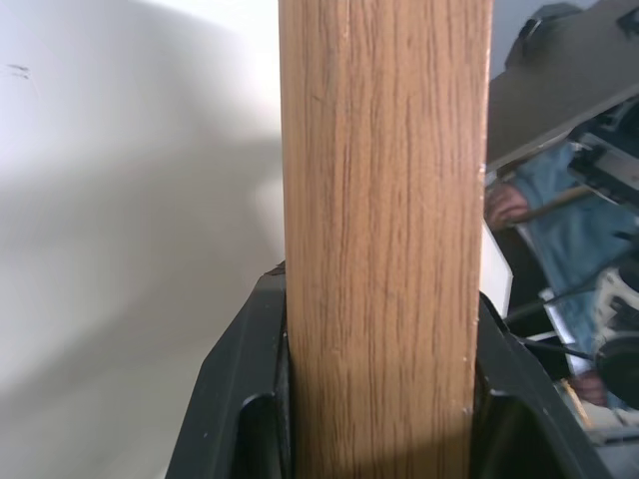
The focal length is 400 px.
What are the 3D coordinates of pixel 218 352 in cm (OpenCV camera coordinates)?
(-1.6, 1.8, 6.3)

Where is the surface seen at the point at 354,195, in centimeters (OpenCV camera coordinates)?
(0.5, -0.6, 5.6)

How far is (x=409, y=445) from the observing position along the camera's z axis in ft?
0.193

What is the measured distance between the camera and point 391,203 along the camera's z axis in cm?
5.6

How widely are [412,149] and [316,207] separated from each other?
16 mm

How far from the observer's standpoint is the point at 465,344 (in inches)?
2.28

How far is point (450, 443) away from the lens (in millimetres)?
60

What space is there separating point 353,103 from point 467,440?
54 mm

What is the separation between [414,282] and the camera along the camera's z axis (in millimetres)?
56

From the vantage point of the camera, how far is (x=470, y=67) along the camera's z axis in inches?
2.23

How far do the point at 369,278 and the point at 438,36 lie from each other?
0.036 metres

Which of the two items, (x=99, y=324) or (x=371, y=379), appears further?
(x=99, y=324)

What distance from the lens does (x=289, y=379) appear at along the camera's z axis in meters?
0.063

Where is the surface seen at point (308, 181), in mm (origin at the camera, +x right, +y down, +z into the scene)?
(-2, -9, 58)

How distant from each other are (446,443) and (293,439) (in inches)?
0.94

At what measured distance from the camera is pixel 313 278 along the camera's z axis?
0.059m

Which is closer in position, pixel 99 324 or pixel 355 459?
pixel 355 459

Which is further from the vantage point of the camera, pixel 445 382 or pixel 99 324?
pixel 99 324

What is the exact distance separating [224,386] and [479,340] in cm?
4.2

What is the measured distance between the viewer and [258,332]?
2.58 inches
